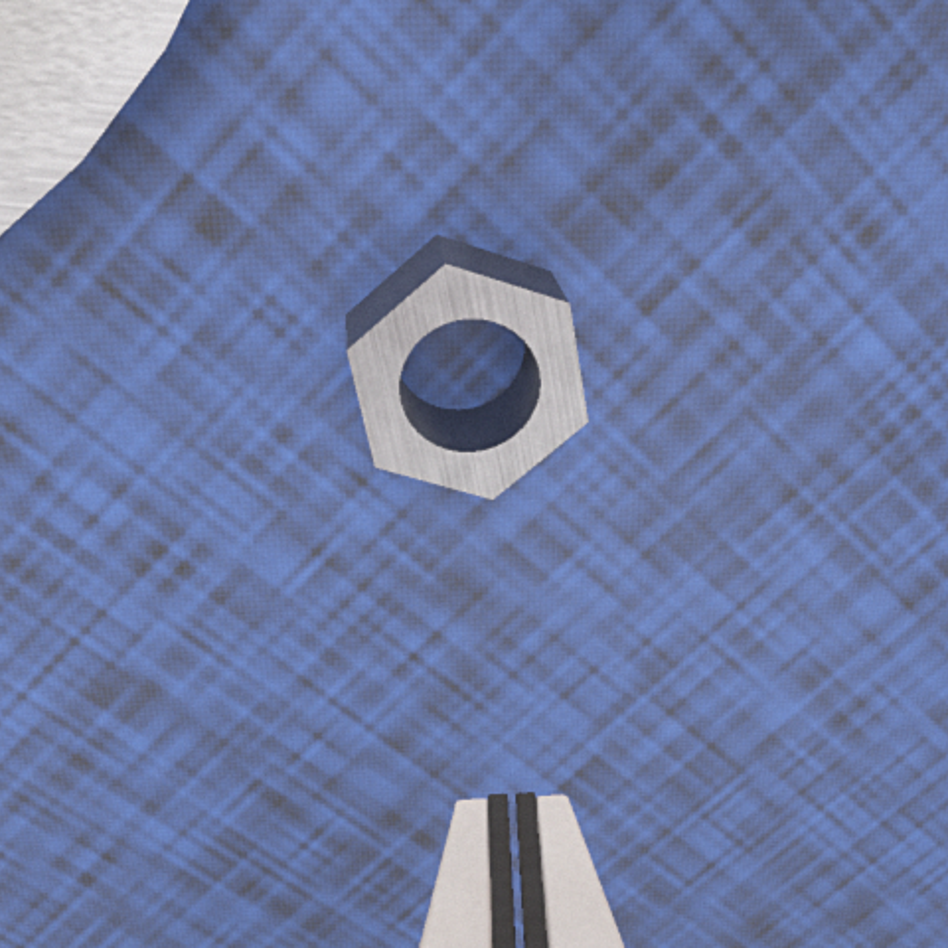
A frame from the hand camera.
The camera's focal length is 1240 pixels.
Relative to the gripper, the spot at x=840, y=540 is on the right.
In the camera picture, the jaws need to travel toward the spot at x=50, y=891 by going down.
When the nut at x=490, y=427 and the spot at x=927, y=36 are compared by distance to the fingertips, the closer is the nut at x=490, y=427.
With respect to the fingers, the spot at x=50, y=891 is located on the left.
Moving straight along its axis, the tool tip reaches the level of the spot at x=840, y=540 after 13 centimeters.
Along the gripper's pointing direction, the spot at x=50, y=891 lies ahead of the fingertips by 11 centimeters.
